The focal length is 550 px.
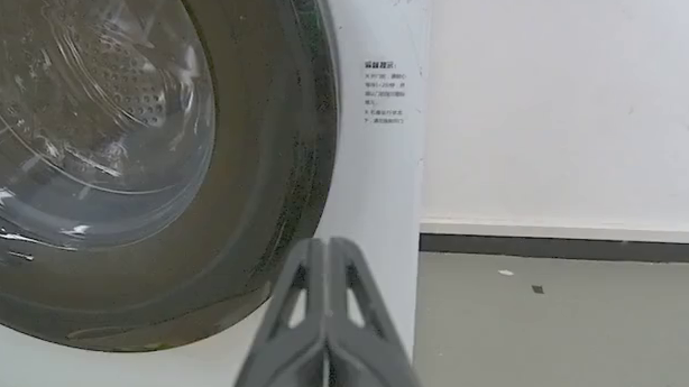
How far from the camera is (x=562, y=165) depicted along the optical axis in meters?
0.95

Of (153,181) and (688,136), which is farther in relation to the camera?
(688,136)

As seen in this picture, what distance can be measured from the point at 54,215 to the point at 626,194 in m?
0.89

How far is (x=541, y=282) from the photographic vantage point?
38.64 inches

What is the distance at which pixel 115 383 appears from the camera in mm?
584

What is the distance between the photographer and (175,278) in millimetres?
473

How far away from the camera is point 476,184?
3.239 ft

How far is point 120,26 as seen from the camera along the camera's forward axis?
0.45m

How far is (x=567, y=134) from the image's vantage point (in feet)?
3.05

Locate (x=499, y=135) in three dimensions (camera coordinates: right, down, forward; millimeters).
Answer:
(259, -97, 942)

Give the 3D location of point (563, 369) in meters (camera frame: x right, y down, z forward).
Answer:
(0.315, 0.254, 0.791)

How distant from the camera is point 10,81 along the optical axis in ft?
1.61

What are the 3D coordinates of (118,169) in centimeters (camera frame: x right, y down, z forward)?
(-21.4, -2.2, 51.0)

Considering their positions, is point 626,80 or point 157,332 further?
point 626,80

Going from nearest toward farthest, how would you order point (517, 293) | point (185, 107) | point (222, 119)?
point (222, 119) < point (185, 107) < point (517, 293)

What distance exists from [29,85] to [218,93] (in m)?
0.21

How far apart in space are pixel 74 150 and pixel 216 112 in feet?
0.61

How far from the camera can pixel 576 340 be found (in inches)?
33.31

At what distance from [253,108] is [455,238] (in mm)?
712

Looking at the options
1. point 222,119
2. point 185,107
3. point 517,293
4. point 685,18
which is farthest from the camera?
point 517,293

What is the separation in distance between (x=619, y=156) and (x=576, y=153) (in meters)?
0.07

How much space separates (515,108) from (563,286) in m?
0.32

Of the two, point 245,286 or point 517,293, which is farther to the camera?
point 517,293
